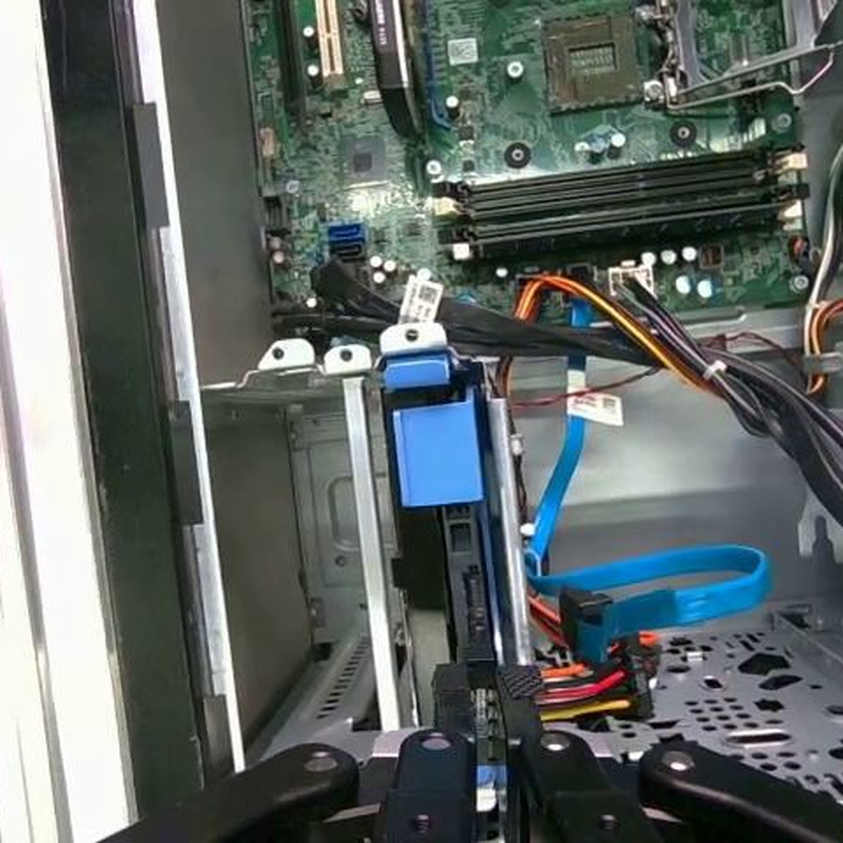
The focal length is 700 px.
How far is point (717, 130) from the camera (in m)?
0.313
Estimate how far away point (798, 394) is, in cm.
25.2
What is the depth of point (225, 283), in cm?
25.5
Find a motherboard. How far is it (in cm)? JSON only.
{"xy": [471, 144], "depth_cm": 32.1}
